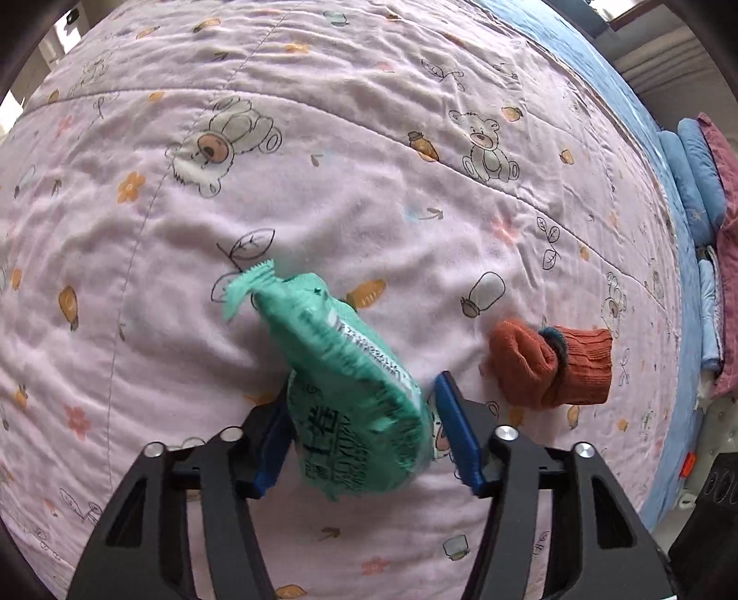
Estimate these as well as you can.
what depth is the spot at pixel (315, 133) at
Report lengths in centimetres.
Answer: The camera is 11.9 cm from the spot at pixel (315, 133).
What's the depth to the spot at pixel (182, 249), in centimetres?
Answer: It's 9.9 cm away.
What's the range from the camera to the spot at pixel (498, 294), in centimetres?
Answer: Somewhere near 14.1 cm.
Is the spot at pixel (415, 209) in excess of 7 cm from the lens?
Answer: yes
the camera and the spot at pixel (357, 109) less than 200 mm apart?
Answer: yes
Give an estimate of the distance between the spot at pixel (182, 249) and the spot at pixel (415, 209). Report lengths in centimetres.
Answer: Estimated: 10.9 cm.
